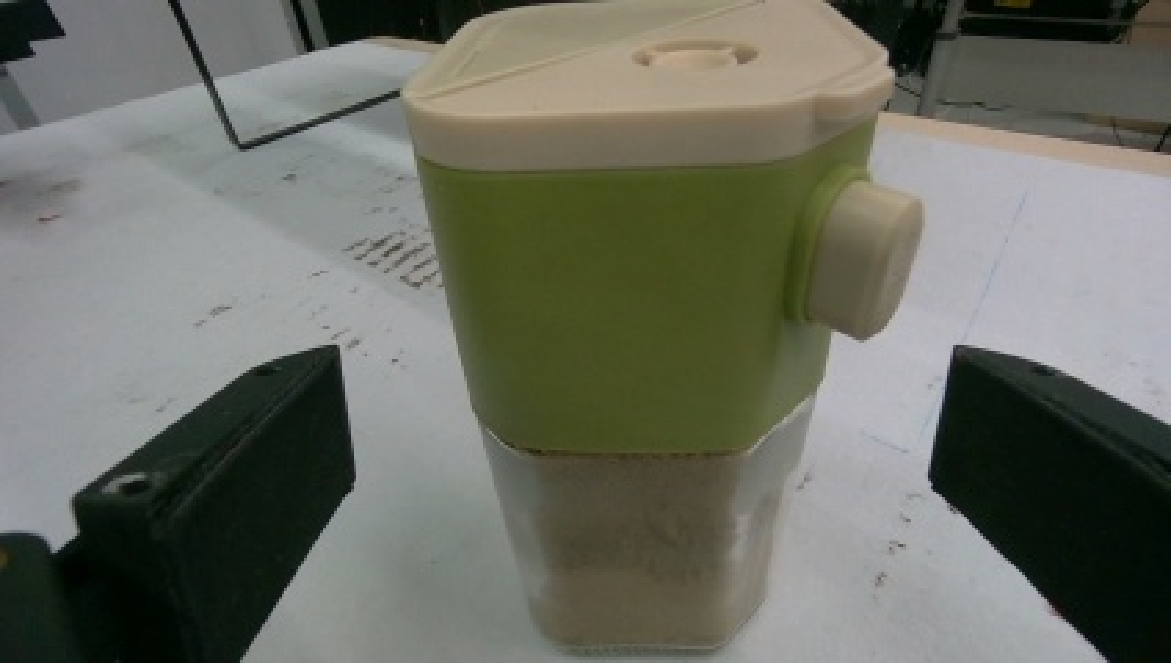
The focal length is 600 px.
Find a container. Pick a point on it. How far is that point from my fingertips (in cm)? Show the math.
Where the fingertips would meet: at (632, 365), depth ~ 11.2 cm
Container: at (669, 227), depth ~ 6.9 cm
Ahead = object depth - fingertip depth = 6.9 - 11.2 = -4.3 cm
Right of the fingertips ~ 0.1 cm
Down from the fingertips ~ -1.8 cm
Straight-line distance = sqrt(ahead**2 + right**2 + down**2) = sqrt((-4.3)**2 + 0.1**2 + (-1.8)**2) = 4.7 cm
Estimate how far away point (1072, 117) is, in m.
1.383
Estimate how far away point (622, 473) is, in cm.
9.8
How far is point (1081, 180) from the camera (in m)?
0.302
